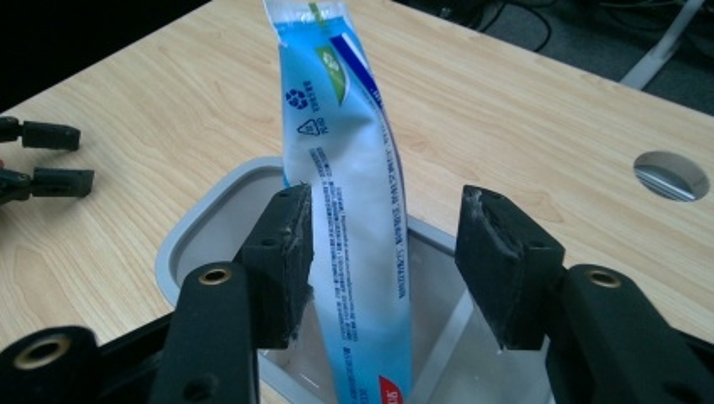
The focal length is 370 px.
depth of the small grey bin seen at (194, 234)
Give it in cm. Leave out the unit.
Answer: 15.3
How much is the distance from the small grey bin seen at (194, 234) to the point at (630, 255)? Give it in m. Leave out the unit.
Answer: 0.269
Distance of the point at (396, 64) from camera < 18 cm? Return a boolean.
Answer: False
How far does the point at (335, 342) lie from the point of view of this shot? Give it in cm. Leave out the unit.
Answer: 14.4
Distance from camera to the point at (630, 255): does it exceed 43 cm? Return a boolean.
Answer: False
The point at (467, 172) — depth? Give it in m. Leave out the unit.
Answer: 0.295
